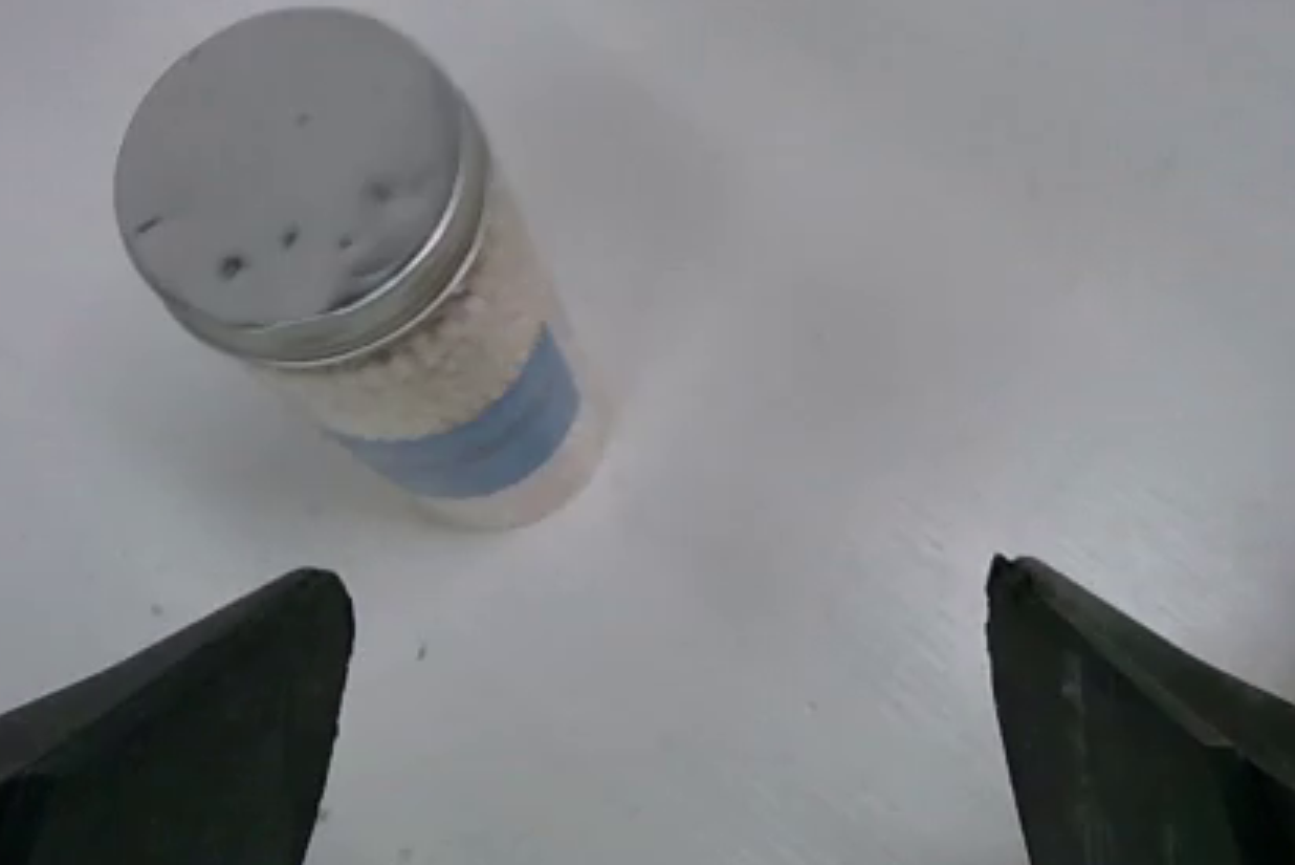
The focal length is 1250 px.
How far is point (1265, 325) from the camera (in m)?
0.330
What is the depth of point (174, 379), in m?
0.343
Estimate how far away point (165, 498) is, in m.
0.333
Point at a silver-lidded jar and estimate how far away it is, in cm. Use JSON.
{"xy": [315, 209], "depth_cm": 19.1}
